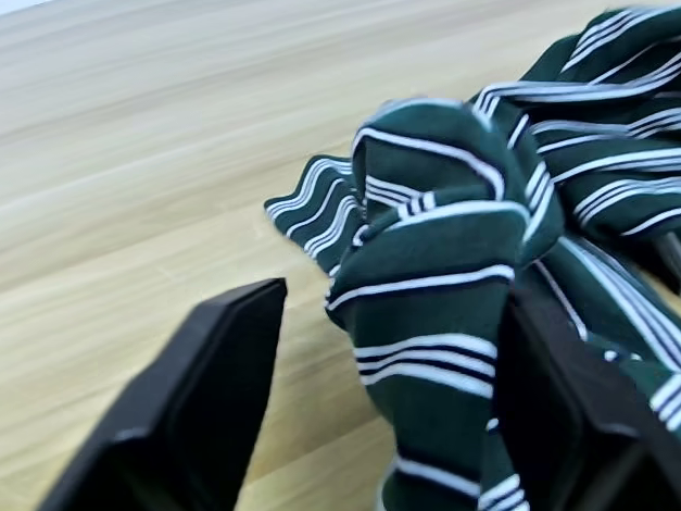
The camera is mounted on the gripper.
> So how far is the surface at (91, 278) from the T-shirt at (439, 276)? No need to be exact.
6 inches
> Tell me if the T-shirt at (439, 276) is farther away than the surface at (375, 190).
no
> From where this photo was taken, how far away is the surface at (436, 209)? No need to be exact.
3 inches
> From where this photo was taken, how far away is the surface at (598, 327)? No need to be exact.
5 inches
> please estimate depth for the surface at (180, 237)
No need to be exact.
7 inches
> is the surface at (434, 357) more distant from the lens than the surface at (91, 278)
no
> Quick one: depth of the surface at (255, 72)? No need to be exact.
11 inches
